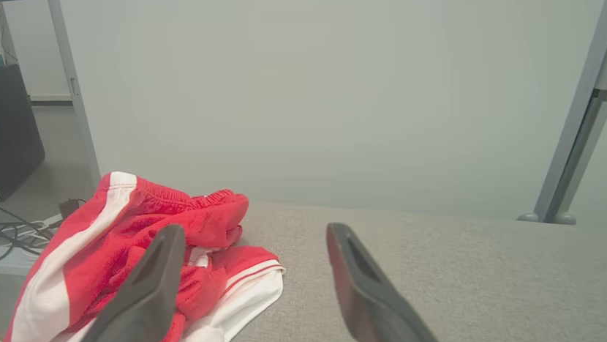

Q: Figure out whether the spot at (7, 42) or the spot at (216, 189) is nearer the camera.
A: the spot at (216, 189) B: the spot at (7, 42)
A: A: the spot at (216, 189)
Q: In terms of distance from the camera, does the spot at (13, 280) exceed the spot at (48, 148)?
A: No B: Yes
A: A: No
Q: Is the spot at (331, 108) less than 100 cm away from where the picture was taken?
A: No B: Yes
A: B: Yes
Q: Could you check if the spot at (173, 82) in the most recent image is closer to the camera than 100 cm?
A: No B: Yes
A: B: Yes
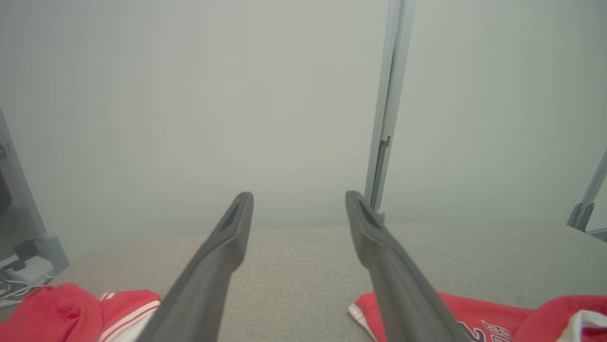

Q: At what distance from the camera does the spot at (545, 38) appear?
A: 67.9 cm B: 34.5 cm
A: A: 67.9 cm
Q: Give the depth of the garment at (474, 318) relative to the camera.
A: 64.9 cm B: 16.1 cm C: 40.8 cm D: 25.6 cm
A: D: 25.6 cm
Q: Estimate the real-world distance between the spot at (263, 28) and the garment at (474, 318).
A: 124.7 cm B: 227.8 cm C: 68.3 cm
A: C: 68.3 cm
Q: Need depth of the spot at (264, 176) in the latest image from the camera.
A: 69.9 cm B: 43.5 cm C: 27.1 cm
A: A: 69.9 cm
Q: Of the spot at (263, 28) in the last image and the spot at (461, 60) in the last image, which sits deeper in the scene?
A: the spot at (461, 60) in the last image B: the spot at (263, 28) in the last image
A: A: the spot at (461, 60) in the last image
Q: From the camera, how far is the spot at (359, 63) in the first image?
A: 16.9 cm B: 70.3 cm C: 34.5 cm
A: B: 70.3 cm
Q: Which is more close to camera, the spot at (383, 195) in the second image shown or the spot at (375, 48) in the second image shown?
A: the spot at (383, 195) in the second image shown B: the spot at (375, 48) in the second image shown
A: B: the spot at (375, 48) in the second image shown
